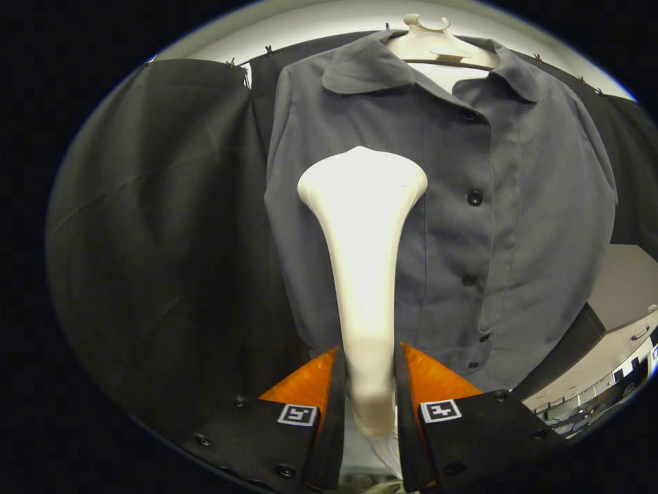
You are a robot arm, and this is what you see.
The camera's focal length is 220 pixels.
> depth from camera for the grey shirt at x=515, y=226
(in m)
0.167 m
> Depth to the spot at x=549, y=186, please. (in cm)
14.1 cm
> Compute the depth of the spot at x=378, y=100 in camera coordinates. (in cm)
16.3 cm
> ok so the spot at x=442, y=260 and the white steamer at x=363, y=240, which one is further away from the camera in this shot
The spot at x=442, y=260
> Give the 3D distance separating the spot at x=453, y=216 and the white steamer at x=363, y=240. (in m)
0.111 m
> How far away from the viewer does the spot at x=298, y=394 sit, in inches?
3.1 in
